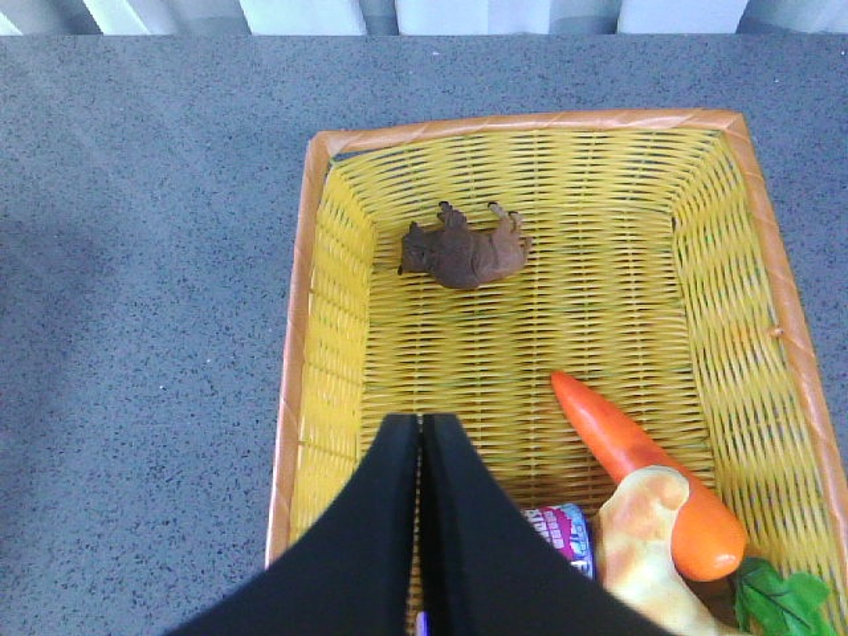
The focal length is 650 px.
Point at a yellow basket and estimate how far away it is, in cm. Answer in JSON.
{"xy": [655, 292], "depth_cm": 44.0}
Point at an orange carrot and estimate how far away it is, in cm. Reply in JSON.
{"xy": [708, 535], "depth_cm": 34.0}
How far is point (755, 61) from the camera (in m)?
0.524
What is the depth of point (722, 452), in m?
0.386
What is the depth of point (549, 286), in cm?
44.6
